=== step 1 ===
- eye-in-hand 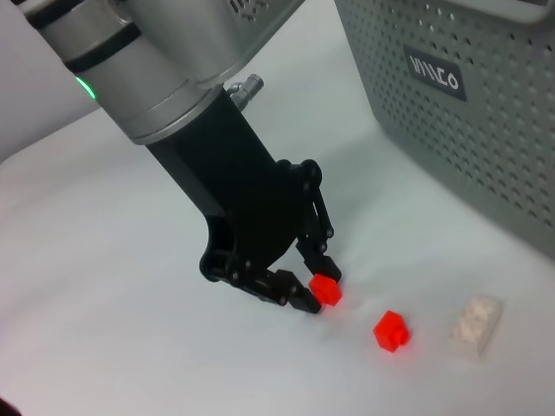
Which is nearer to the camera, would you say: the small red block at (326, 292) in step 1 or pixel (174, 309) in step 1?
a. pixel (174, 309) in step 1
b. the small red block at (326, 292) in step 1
b. the small red block at (326, 292) in step 1
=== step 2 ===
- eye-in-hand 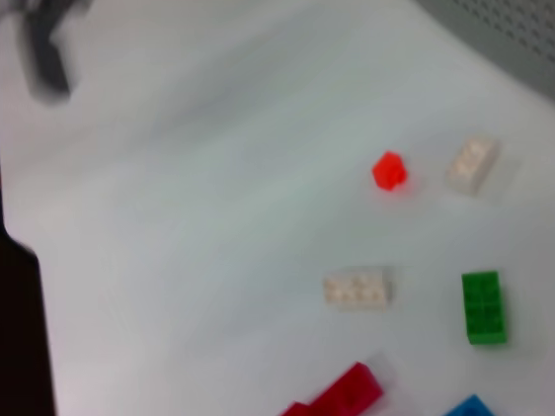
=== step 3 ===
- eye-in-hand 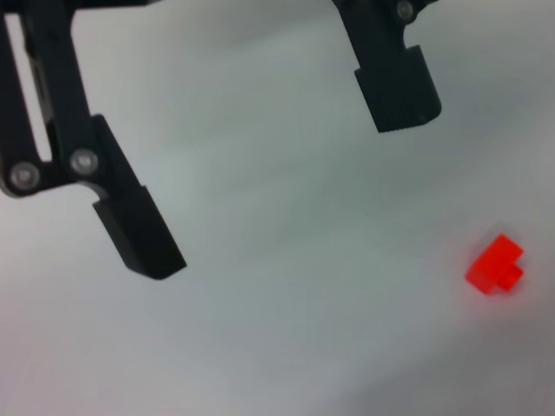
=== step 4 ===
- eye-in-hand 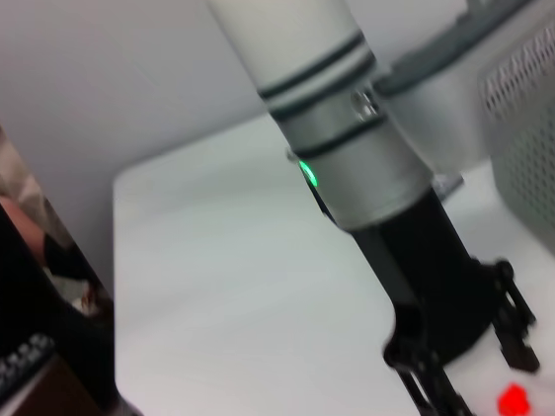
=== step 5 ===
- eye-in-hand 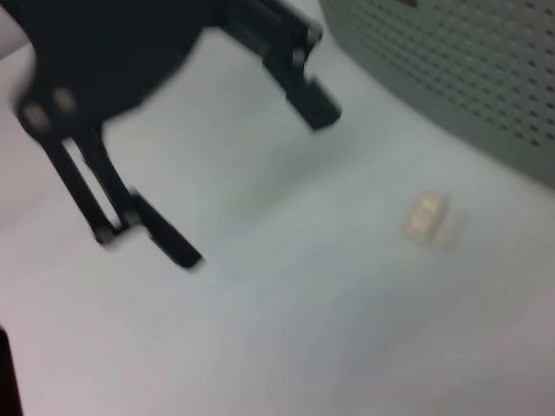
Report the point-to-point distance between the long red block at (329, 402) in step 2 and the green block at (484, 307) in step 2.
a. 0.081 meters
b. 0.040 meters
a. 0.081 meters
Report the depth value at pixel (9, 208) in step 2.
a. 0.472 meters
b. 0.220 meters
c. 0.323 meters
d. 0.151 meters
a. 0.472 meters
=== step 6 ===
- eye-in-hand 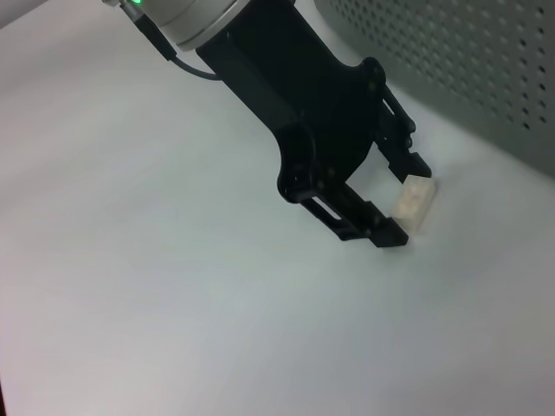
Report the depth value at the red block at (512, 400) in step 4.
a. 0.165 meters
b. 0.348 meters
b. 0.348 meters
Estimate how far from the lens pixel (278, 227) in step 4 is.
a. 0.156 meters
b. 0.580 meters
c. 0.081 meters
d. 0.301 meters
b. 0.580 meters
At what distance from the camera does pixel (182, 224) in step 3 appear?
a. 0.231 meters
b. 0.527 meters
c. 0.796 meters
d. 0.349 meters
a. 0.231 meters
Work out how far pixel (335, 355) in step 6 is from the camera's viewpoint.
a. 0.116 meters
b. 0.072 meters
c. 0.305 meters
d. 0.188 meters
c. 0.305 meters
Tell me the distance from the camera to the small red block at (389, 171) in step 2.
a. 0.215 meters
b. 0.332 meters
b. 0.332 meters
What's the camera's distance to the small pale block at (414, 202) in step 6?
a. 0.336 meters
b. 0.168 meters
a. 0.336 meters
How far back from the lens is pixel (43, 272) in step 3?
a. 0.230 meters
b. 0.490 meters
a. 0.230 meters
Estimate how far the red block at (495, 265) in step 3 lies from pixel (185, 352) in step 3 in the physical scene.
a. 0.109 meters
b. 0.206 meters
a. 0.109 meters
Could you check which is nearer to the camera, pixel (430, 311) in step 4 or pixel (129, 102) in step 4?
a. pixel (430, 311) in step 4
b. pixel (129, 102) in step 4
a. pixel (430, 311) in step 4
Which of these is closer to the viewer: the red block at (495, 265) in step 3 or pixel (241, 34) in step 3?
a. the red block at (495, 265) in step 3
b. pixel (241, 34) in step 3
a. the red block at (495, 265) in step 3
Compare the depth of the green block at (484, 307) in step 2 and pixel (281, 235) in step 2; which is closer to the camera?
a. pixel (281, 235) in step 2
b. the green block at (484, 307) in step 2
b. the green block at (484, 307) in step 2
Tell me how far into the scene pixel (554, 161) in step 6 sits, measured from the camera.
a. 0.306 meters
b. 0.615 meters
a. 0.306 meters
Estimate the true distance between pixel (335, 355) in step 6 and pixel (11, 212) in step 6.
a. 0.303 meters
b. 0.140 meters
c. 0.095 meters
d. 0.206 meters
a. 0.303 meters
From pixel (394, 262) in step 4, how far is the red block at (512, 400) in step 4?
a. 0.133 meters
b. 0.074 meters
a. 0.133 meters
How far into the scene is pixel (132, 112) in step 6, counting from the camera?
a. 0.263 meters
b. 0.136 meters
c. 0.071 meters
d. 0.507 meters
d. 0.507 meters
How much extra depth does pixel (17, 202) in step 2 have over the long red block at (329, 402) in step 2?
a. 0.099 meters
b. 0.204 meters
b. 0.204 meters
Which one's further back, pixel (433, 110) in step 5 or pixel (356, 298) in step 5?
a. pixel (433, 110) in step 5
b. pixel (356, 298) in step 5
a. pixel (433, 110) in step 5
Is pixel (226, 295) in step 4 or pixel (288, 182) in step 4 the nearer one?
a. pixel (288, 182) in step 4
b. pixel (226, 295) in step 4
b. pixel (226, 295) in step 4
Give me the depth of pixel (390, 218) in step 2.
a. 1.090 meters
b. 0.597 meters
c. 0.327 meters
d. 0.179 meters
c. 0.327 meters
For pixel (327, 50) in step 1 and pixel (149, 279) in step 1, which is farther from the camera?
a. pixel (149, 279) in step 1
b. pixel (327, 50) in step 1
b. pixel (327, 50) in step 1
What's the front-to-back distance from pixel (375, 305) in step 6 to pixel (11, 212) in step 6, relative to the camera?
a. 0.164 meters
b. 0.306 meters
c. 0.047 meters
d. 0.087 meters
a. 0.164 meters
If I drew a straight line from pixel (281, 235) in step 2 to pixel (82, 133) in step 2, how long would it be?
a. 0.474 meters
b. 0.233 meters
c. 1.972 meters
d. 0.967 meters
b. 0.233 meters
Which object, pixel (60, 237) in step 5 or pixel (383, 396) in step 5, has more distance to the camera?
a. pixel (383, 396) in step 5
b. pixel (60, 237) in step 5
b. pixel (60, 237) in step 5
